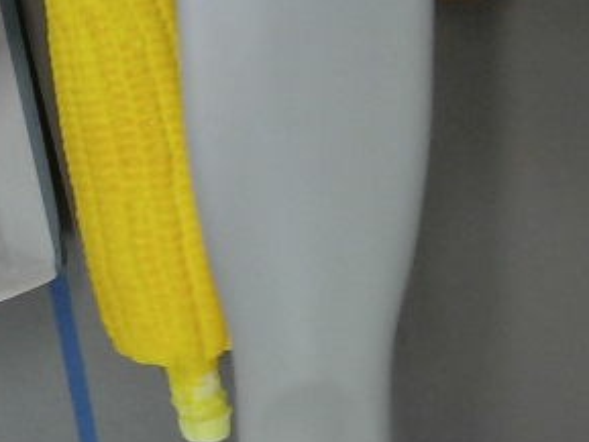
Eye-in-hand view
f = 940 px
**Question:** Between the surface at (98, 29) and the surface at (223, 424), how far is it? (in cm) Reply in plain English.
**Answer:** 12.6 cm

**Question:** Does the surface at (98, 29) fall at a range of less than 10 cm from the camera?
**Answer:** no

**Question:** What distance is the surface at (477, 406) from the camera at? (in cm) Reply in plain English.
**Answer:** Roughly 29.2 cm.

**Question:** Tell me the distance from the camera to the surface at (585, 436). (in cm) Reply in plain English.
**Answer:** The depth is 27.9 cm.

